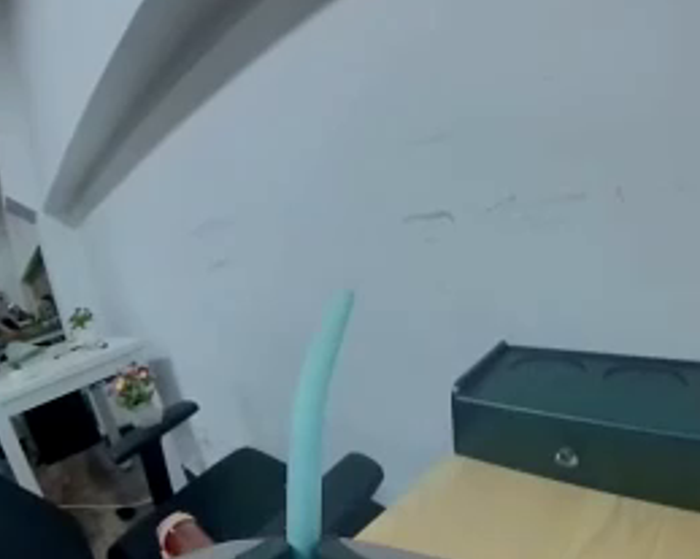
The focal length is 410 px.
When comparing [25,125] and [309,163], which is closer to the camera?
[309,163]

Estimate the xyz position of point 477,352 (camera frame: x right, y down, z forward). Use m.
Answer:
(0.176, 0.098, 0.549)

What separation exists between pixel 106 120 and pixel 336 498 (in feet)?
4.124

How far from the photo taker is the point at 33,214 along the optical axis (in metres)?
2.032

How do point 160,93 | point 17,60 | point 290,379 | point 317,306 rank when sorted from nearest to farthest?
point 317,306, point 290,379, point 160,93, point 17,60

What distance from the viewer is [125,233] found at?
1.442 m

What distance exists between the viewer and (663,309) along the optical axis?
379 mm

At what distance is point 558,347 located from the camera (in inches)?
18.36

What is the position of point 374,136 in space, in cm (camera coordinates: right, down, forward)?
(3.6, -20.7, 58.5)

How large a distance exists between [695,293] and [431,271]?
1.065 feet

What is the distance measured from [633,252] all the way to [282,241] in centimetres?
58.7

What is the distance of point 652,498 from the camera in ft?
0.907

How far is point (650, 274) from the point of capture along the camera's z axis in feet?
1.258

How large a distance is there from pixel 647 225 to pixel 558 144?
0.415ft

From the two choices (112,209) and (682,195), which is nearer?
(682,195)

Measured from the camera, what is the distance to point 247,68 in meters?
0.738

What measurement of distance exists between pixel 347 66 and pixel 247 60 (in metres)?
0.261

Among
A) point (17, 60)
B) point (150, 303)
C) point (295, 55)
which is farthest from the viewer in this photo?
point (17, 60)

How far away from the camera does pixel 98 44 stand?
0.828m

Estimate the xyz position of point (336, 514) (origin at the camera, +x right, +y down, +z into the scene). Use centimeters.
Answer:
(-1.5, 31.2, 49.0)

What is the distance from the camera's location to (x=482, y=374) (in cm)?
43.7

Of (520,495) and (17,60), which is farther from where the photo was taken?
(17,60)

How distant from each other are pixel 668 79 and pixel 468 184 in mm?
249
